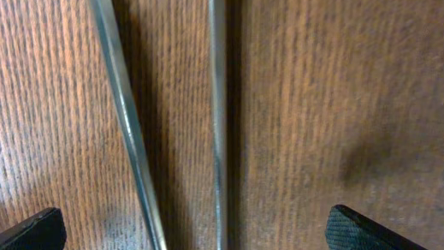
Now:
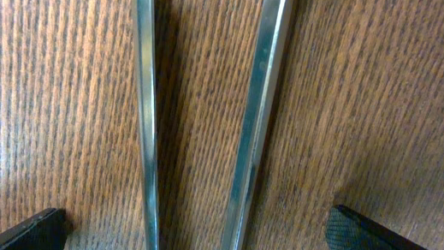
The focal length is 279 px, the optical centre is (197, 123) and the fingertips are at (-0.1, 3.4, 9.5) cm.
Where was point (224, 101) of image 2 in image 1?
[192, 87]
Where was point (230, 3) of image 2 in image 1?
[179, 1]
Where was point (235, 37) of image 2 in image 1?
[190, 30]
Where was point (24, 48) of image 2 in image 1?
[19, 69]
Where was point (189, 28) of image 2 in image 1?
[149, 29]
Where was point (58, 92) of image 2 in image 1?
[53, 100]
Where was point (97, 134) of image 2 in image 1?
[90, 132]
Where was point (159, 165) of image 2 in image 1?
[147, 152]
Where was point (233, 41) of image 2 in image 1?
[188, 34]
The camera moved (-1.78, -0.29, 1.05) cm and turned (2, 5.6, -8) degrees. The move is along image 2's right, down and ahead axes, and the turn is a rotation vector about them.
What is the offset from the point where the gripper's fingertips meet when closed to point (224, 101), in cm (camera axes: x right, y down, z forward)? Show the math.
Match in image 1: (192, 87)
Lens distortion: small
Corrected for the turn = (192, 87) rotated by (-2, -5.6, 8) degrees = (169, 94)
Shift in x = 169 - 224 = -55 px
Pixels from centre = 169 - 197 = -28 px
Depth = (focal length × move right - pixels from centre × move ahead) / shift = (279 × (-1.78) - (-28) × 1.05) / (-55) = (-496.62 - (-29.4)) / (-55) = -467.22 / (-55) = 8.5 cm
Right of the camera = (x - centre x) × depth / focal length = (224 - 197) × 8.5 / 279 = 0.8 cm
Down from the camera = (y - centre y) × depth / focal length = (101 - 123) × 8.5 / 279 = -0.7 cm
Offset = (right, down, depth) - fingertips = (0.8, -0.7, 8.5) - (-0.1, 3.4, 9.5) = (0.9, -4.1, -1.0) cm
Between the fingers? no
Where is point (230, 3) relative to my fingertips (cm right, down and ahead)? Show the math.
Match in image 1: (179, 1)
Lens distortion: small
Corrected for the turn = (179, 1) rotated by (-2, -5.6, 8) degrees = (168, 8)
Shift in x = 168 - 230 = -62 px
Pixels from centre = 168 - 197 = -29 px
Depth = (focal length × move right - pixels from centre × move ahead) / shift = (279 × (-1.78) - (-29) × 1.05) / (-62) = (-496.62 - (-30.45)) / (-62) = -466.17 / (-62) = 7.5 cm
Right of the camera = (x - centre x) × depth / focal length = (230 - 197) × 7.5 / 279 = 0.9 cm
Down from the camera = (y - centre y) × depth / focal length = (3 - 123) × 7.5 / 279 = -3.2 cm
Offset = (right, down, depth) - fingertips = (0.9, -3.2, 7.5) - (-0.1, 3.4, 9.5) = (1.0, -6.6, -2.0) cm
Between the fingers? no
